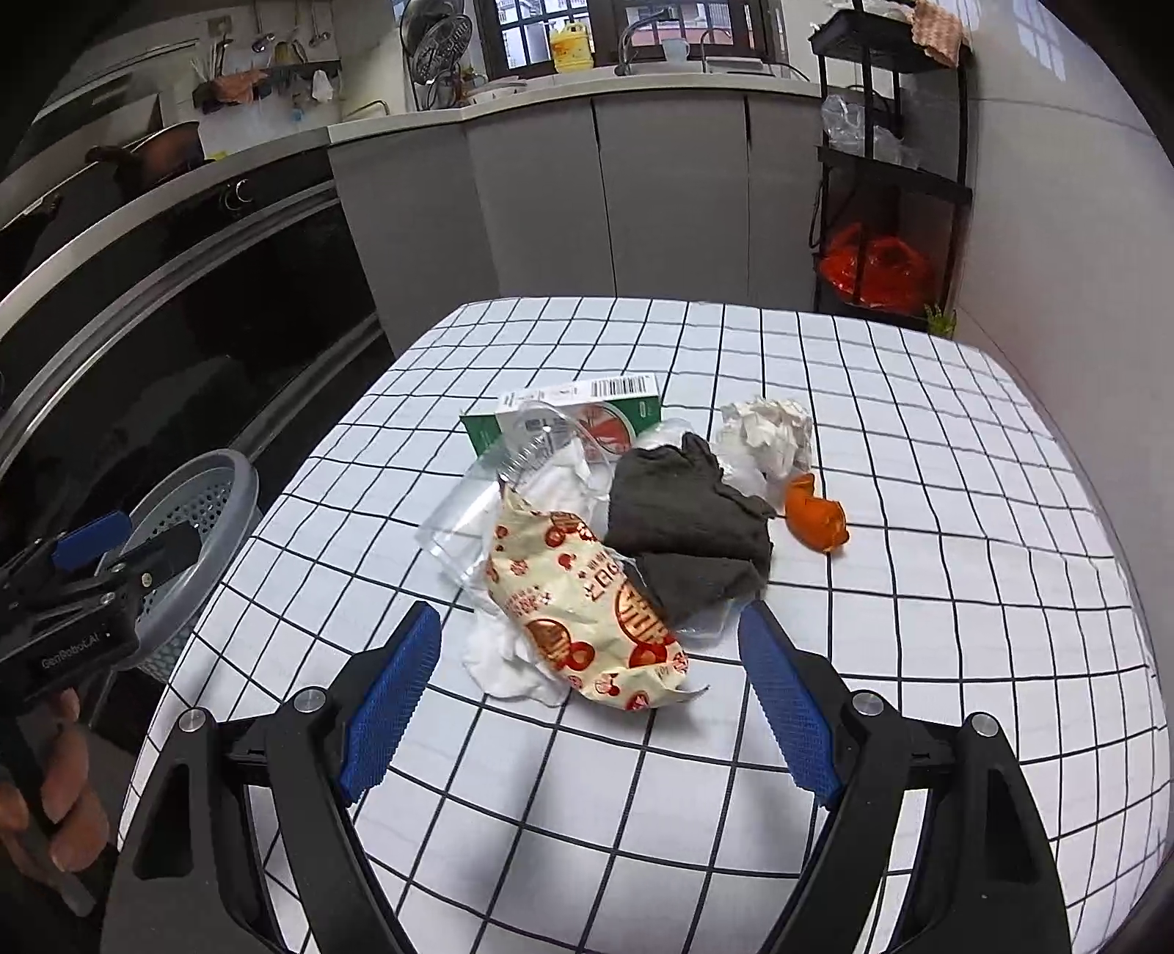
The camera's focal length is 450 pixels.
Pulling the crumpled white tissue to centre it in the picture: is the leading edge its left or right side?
Left.
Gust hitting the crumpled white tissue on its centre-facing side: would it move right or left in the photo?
Right.
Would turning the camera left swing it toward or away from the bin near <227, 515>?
Toward.
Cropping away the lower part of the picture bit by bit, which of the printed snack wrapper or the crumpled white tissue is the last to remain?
The crumpled white tissue.
